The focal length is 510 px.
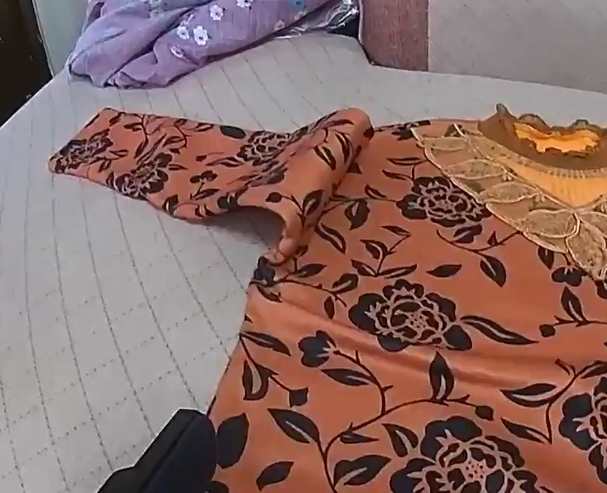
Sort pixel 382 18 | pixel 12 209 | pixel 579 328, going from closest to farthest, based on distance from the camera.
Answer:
pixel 579 328
pixel 12 209
pixel 382 18

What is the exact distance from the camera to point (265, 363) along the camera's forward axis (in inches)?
11.78

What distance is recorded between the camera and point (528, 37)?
0.570m

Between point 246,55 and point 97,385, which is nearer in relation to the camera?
point 97,385

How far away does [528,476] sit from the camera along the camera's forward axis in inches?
8.61

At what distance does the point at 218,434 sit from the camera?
26.6 centimetres

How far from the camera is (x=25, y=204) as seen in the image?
1.606ft

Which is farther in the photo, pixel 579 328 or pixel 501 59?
pixel 501 59

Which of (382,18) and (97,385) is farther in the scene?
(382,18)

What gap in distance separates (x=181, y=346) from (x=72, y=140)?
13.78 inches

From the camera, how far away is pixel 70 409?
0.309 meters

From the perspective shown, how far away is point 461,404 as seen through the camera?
0.847 feet

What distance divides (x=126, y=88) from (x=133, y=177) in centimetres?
23.8

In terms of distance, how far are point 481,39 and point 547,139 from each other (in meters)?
0.227

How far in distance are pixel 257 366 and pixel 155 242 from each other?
16.9cm

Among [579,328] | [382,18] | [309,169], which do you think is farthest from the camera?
[382,18]

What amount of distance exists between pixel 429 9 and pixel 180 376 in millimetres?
535

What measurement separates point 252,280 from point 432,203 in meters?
0.154

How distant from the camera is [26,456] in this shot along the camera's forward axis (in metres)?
0.286

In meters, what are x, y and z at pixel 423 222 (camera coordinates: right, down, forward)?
(0.091, -0.019, 0.378)

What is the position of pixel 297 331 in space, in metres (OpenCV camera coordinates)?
(-0.005, 0.052, 0.314)

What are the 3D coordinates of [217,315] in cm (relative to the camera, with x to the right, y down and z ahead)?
(-6.1, 4.7, 34.9)

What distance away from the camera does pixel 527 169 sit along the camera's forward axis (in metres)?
0.411
